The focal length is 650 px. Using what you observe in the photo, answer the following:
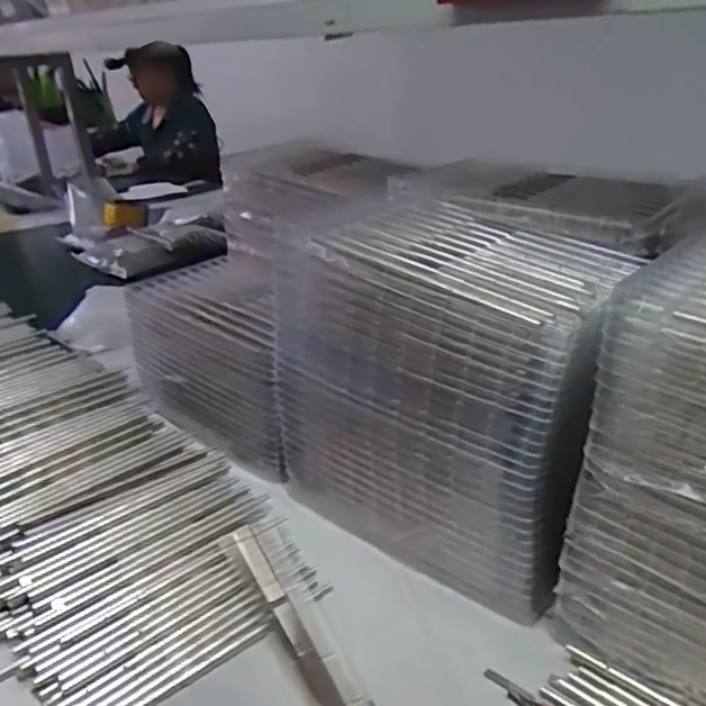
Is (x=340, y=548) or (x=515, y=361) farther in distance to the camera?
(x=340, y=548)

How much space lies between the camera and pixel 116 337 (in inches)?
40.27

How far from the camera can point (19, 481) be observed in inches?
25.19

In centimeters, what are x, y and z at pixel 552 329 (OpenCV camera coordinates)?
(13.5, -1.6, 43.8)

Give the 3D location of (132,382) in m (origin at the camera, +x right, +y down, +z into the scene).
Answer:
(-0.275, 0.037, 0.804)

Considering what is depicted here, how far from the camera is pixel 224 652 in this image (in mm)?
508

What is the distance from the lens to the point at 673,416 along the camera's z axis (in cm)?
39.1

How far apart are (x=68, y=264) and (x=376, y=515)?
1.145 metres

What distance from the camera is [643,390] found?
0.405 m

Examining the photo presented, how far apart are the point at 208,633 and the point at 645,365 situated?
1.277ft

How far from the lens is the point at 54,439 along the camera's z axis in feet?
2.317

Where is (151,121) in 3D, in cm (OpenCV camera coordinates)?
(-81.4, -93.2, 260.8)

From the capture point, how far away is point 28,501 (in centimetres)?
63.0

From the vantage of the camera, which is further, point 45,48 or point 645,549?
point 45,48

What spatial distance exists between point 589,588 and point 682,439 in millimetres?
143

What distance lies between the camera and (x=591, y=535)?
0.453 metres

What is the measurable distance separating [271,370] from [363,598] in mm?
237

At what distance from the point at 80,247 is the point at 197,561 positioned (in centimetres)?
111.8

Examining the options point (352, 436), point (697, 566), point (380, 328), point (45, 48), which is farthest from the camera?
point (45, 48)

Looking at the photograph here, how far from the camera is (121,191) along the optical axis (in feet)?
7.312

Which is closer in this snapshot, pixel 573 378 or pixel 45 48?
pixel 573 378

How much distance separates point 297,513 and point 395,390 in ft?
0.684

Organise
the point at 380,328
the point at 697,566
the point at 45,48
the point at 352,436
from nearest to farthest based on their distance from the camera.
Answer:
1. the point at 697,566
2. the point at 380,328
3. the point at 352,436
4. the point at 45,48
